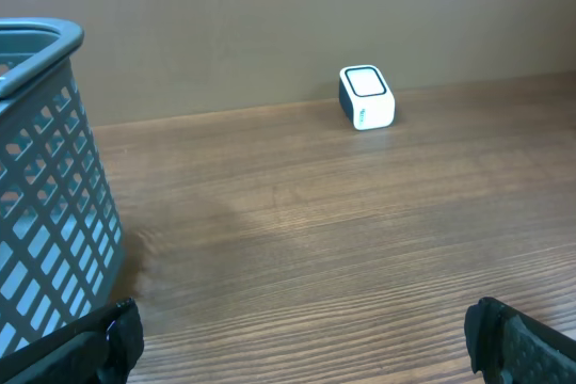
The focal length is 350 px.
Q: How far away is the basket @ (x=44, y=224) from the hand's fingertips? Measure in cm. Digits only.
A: 28.1
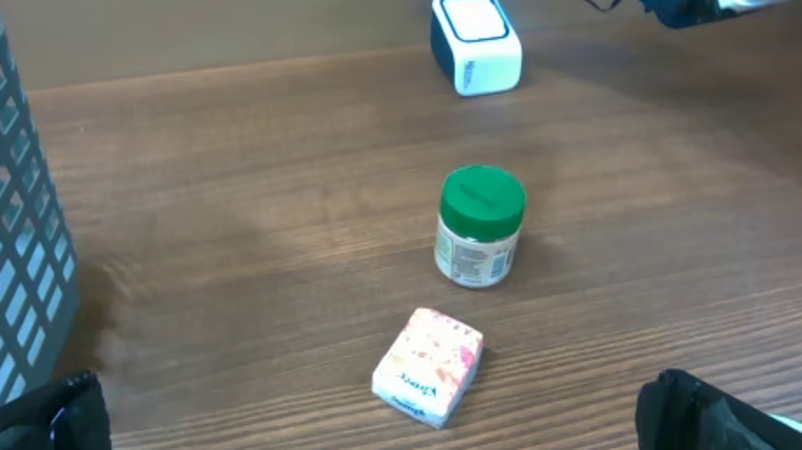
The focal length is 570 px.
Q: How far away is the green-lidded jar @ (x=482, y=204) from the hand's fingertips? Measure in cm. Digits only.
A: 35.4
